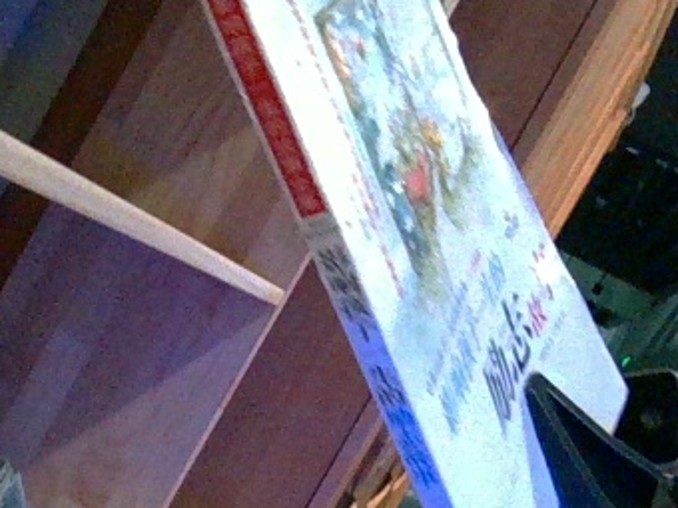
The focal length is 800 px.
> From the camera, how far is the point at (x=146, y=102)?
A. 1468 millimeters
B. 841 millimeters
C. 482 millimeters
B
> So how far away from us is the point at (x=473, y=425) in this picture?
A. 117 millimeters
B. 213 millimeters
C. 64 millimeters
B
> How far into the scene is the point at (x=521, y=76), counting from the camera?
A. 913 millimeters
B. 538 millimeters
A
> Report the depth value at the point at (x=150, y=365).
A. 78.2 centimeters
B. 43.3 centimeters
A
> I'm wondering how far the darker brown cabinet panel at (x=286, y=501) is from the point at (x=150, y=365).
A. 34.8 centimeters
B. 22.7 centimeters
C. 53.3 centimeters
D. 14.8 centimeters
B
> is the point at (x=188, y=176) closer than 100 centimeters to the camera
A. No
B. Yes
B
